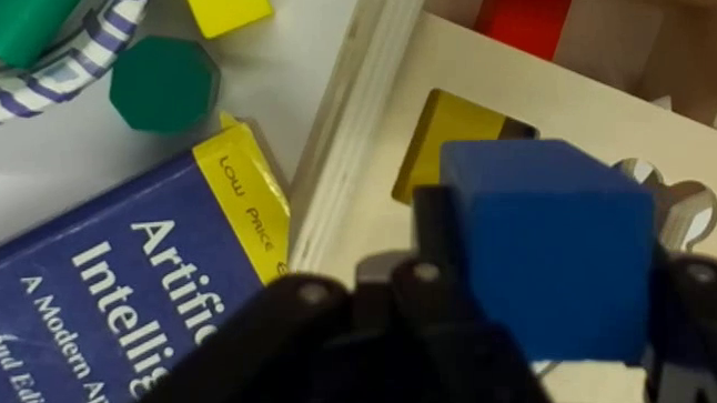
Question: What's nearer the camera in this picture, the green block at (167, 84) or the blue block at (561, 254)?
Answer: the blue block

Question: How far does the spot at (458, 135) lie from the point of view of this shot? A rough figure will do.
Answer: about 24 centimeters

Question: Roughly how far is the spot at (504, 164) from the wooden toy box at (384, 27) in the actual scene? A rough figure will do.
Answer: about 7 centimeters

Question: What's the camera's distance to the wooden toy box at (384, 27)? A rough figure will do.
Answer: about 21 centimeters

Question: Now determine: the spot at (275, 209) or the spot at (533, 215), which is farther from the camera?
Answer: the spot at (275, 209)

Question: Camera distance of the spot at (504, 164)? A rough figure will do.
Answer: about 16 centimeters

